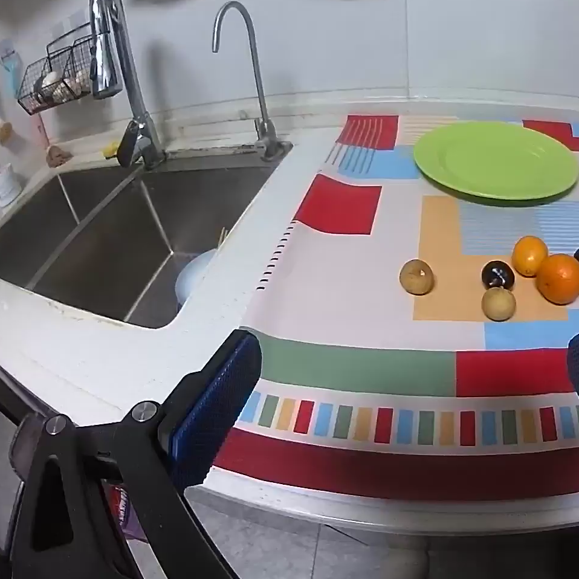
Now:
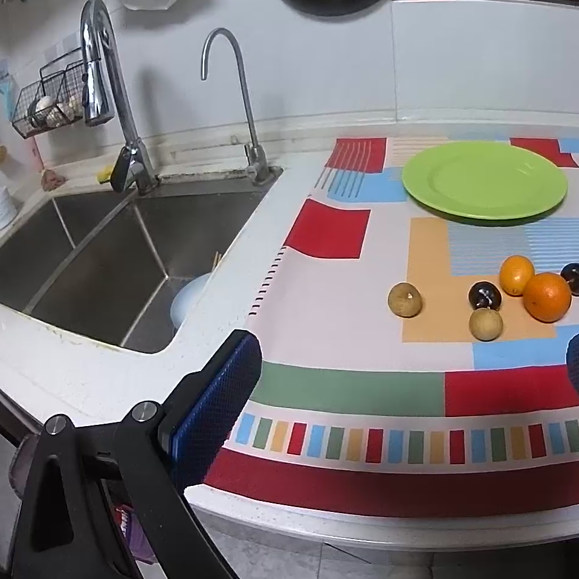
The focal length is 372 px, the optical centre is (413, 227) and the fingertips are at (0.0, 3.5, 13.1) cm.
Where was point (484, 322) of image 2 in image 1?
[497, 302]
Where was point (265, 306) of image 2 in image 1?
[273, 280]
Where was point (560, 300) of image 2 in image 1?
[573, 282]
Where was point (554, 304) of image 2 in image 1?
[567, 286]
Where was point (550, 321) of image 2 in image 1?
[562, 303]
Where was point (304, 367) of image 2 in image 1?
[313, 343]
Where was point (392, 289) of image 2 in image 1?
[404, 265]
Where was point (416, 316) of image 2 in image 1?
[428, 294]
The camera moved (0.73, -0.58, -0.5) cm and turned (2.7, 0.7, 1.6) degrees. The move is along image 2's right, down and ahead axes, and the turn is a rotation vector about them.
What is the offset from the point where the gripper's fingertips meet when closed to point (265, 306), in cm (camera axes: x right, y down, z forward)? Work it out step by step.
In image 1: (273, 280)
Lens distortion: too large to triangulate
Depth by eye ≈ 30.4 cm
Right of the camera ≈ -13.1 cm
Down from the camera ≈ 6.9 cm
From the fingertips = (right, down, depth) - fingertips = (-13.1, 6.9, 30.4) - (0.0, 3.5, 13.1) = (-13.1, 3.4, 17.3) cm
Between the fingers? no
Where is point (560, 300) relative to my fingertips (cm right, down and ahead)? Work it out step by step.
In image 1: (573, 282)
Lens distortion: too large to triangulate
Depth by eye ≈ 27.5 cm
Right of the camera ≈ 11.7 cm
Down from the camera ≈ 5.8 cm
From the fingertips = (right, down, depth) - fingertips = (11.7, 5.8, 27.5) - (0.0, 3.5, 13.1) = (11.7, 2.3, 14.4) cm
Between the fingers? no
